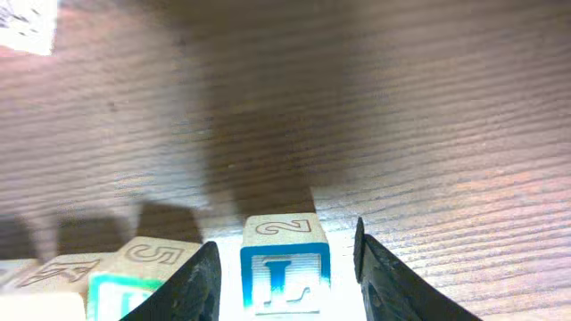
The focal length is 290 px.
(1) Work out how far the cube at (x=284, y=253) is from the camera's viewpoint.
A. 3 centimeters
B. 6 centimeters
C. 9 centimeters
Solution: C. 9 centimeters
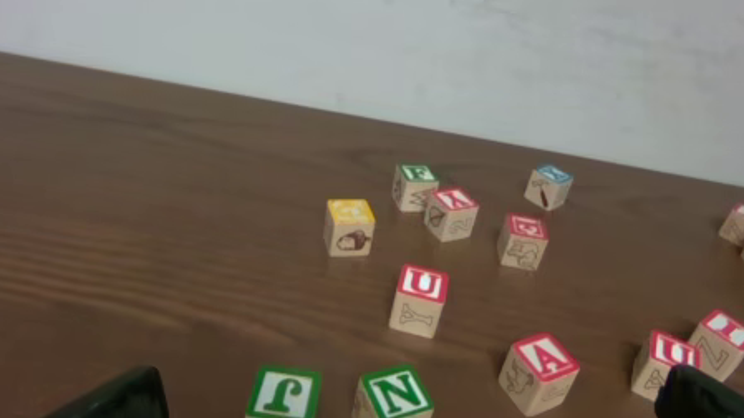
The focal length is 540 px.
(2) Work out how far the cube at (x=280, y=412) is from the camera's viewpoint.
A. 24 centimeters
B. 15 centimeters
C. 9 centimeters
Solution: A. 24 centimeters
